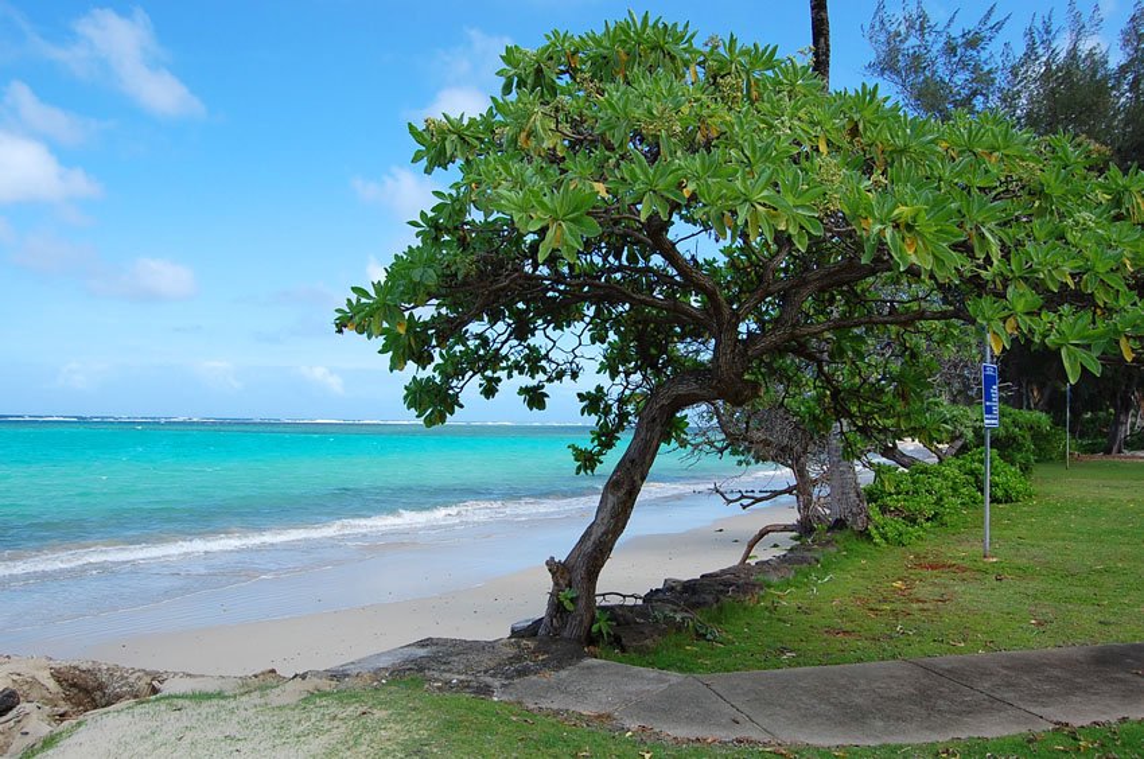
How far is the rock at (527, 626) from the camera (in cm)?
696.9
